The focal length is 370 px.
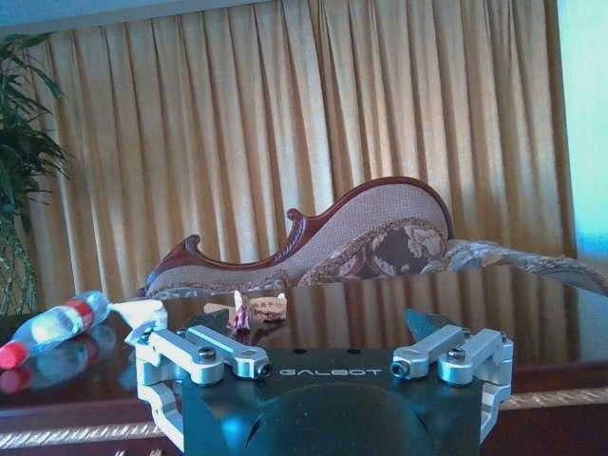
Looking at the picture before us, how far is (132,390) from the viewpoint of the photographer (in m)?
0.390

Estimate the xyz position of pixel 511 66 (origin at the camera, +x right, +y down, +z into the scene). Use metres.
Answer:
(1.386, -1.070, 2.423)

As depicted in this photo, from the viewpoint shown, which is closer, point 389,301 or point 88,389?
point 88,389

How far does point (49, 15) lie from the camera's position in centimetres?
223.4

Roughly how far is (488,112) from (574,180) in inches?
27.74

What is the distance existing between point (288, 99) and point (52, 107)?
1624 millimetres

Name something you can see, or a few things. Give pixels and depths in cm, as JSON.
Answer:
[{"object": "red label", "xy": [83, 312], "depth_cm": 60.5}, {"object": "pinkish scrap", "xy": [256, 308], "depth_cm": 56.0}, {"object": "white scrap", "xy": [138, 312], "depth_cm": 53.6}]

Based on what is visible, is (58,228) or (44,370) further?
(58,228)

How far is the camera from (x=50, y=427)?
0.381 m

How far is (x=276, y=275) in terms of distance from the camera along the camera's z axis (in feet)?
5.943

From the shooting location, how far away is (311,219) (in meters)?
2.010

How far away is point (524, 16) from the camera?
7.880 feet

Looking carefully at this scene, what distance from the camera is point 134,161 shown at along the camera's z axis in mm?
2542

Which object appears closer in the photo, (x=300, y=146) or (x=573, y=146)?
(x=573, y=146)

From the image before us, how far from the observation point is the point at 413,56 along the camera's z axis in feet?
8.032

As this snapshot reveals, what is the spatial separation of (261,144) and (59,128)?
4.637ft

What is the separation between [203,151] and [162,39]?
31.55 inches

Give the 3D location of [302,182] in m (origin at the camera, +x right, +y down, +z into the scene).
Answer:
(0.015, -0.313, 2.486)
